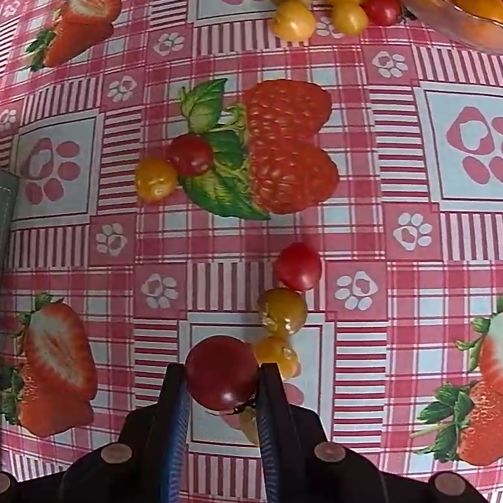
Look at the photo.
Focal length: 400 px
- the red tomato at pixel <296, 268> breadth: 21 mm
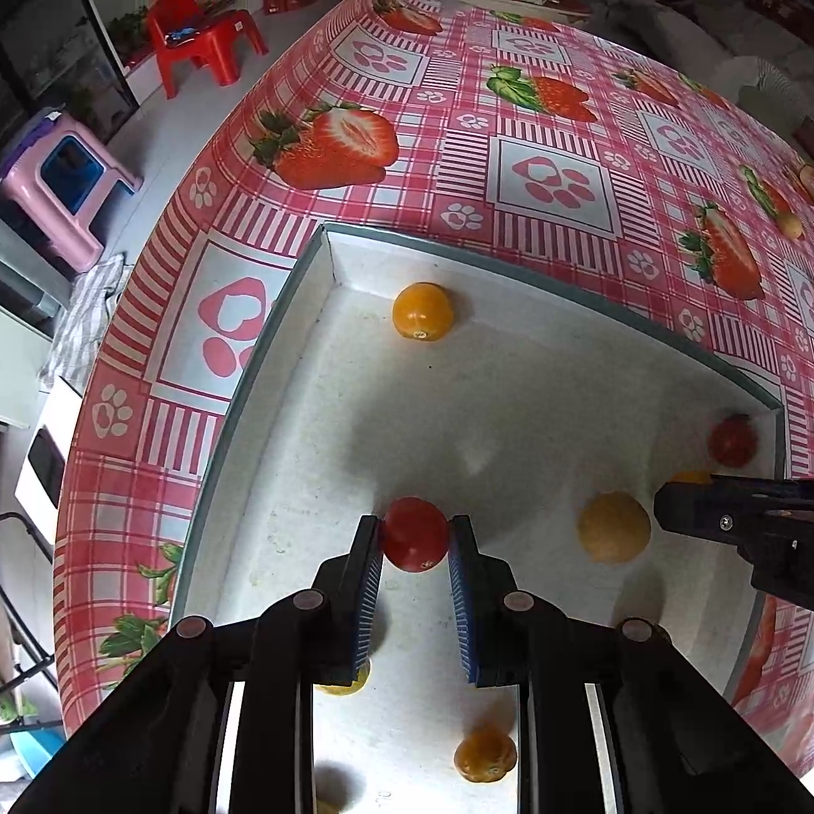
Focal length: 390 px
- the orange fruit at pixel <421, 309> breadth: 22 mm
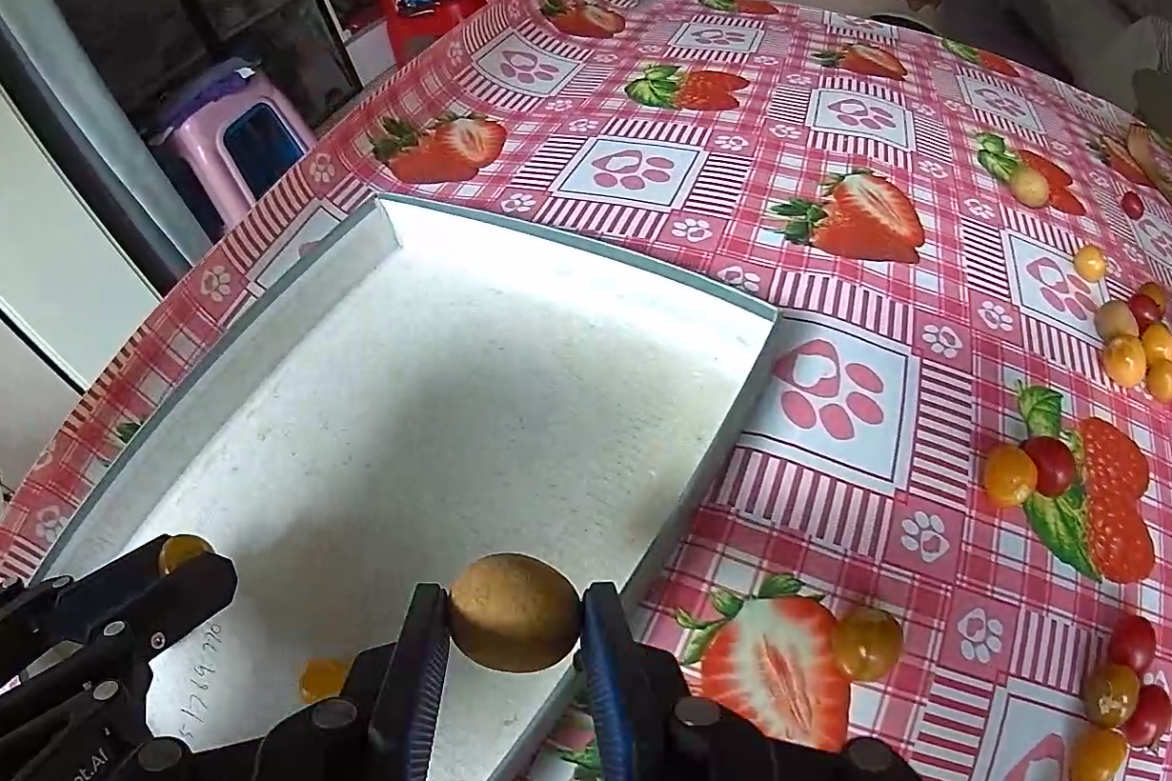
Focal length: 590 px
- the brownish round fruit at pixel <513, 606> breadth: 25 mm
